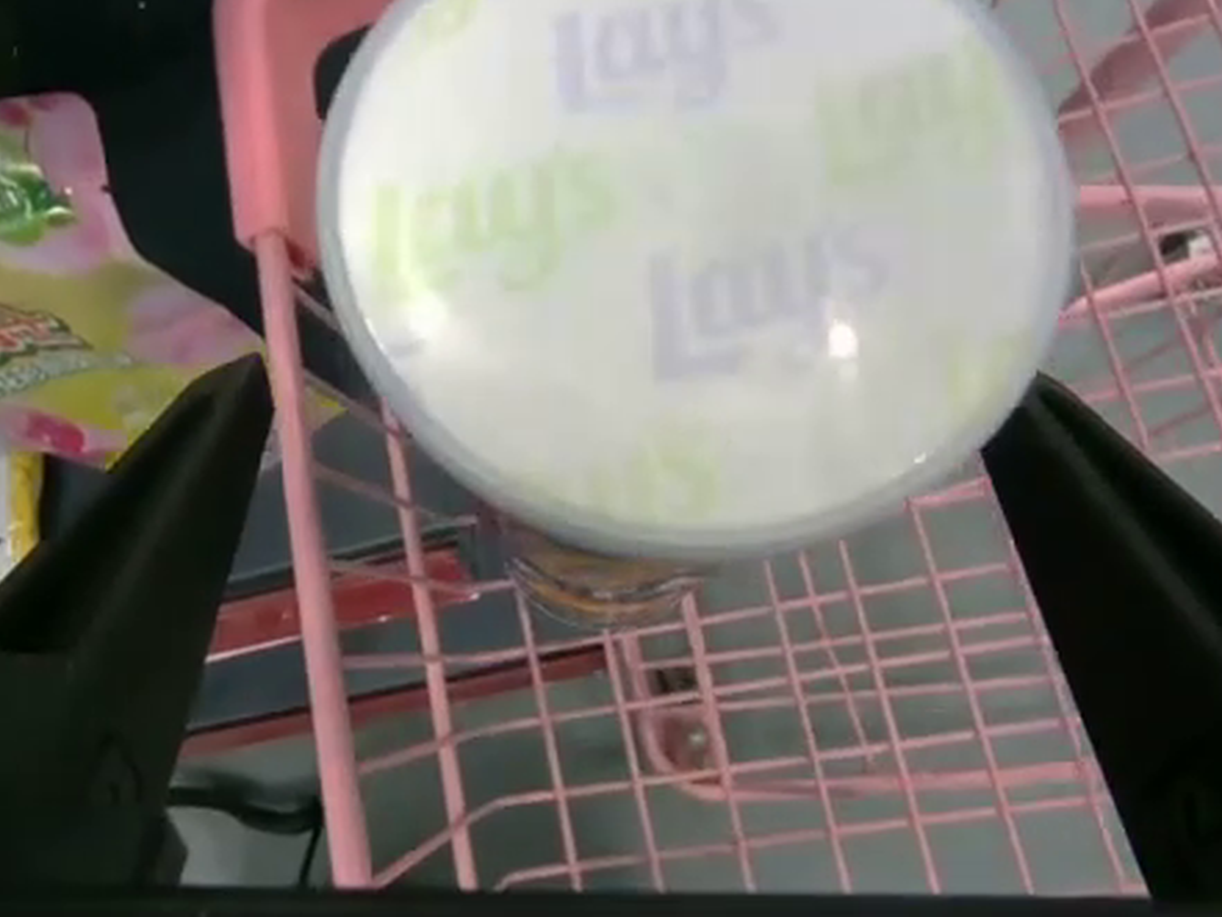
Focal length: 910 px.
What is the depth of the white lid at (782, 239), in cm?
8.2
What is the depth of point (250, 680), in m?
0.839
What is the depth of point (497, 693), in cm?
84.4
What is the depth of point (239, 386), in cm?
11.1
